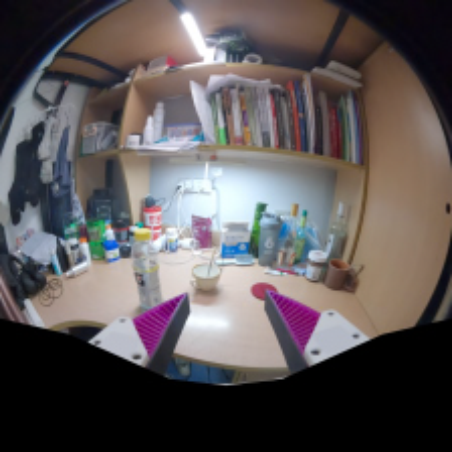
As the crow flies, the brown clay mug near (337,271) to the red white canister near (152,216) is 87 centimeters.
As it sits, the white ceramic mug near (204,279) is 7 centimeters tall.
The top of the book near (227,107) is 72 centimeters above the work surface.
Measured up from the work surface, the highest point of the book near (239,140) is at 71 centimeters.
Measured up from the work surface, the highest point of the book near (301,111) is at 75 centimeters.
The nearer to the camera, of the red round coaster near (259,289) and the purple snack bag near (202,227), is the red round coaster.
